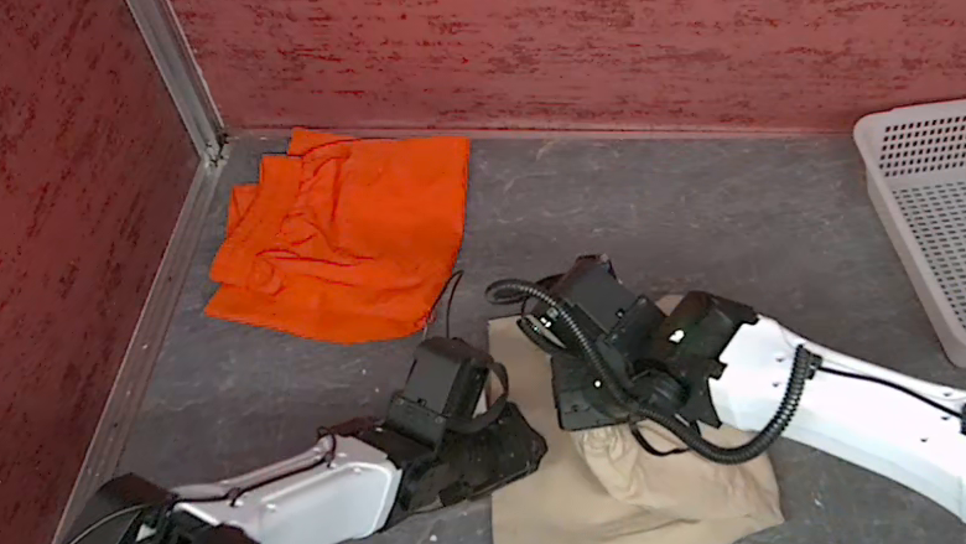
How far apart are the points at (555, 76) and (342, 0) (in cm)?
28.4
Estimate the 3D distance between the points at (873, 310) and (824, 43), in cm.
34.5
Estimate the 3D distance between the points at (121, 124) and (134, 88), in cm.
6.3
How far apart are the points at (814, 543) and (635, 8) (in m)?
0.645
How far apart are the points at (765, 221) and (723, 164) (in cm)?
10.8
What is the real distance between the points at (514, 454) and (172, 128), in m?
0.713
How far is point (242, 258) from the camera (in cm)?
105.4
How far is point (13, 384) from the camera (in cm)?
86.3
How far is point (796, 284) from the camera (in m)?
1.092
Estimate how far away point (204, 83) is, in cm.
120.6
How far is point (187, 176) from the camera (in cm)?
124.3
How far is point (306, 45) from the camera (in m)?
1.157
